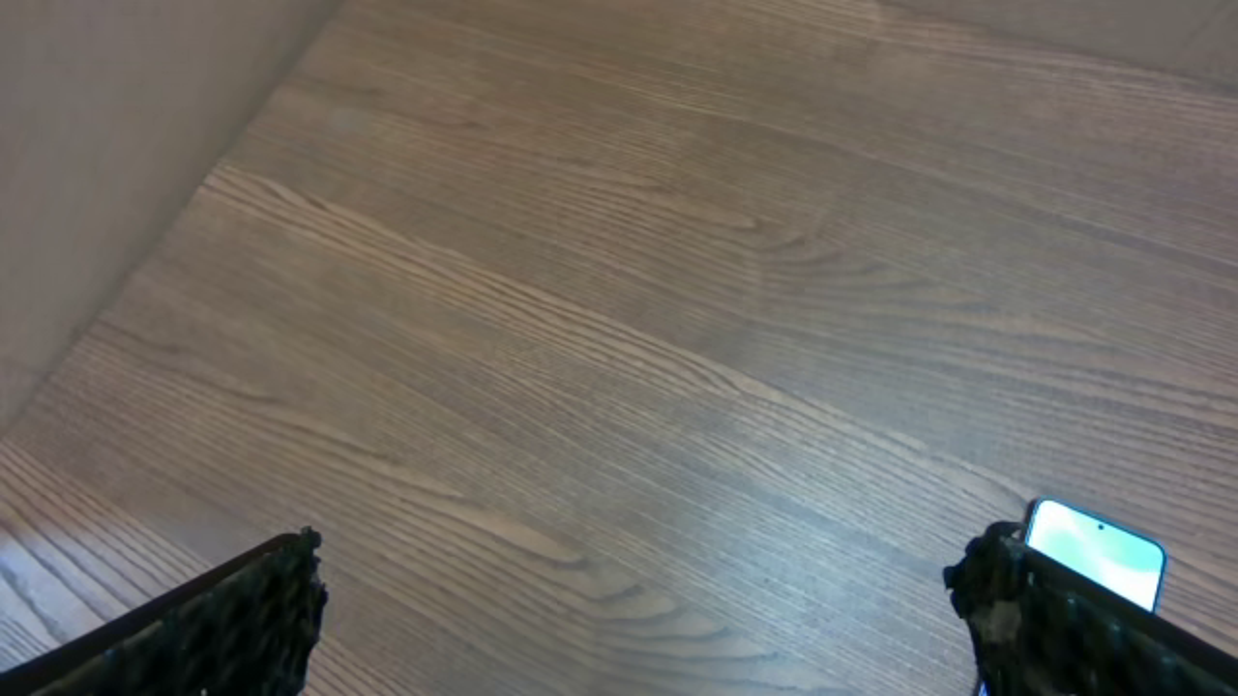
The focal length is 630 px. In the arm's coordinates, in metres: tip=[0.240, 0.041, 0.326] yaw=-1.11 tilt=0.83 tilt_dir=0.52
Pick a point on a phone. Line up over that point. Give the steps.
Phone: pixel (1111, 553)
Going straight down, the gripper lands at: (652, 587)
Error right in the image ≈ 0.283 m
Error up in the image ≈ 0.020 m
Image right, in the arm's axes = (cos(yaw), sin(yaw)) = (cos(-1.11), sin(-1.11)) = (0.445, -0.896)
Image up, in the arm's axes = (-sin(yaw), cos(yaw)) = (0.896, 0.445)
Move = error right × image right + error up × image up = 0.283 × (0.445, -0.896) + 0.020 × (0.896, 0.445) = (0.144, -0.245) m
Target = tip + move = (0.240, 0.041) + (0.144, -0.245) = (0.384, -0.204) m
Length of the move = √(0.144² + (-0.245)²) = 0.284 m
Lined up already (within 0.02 m)? 0.284 ≥ 0.02, so no
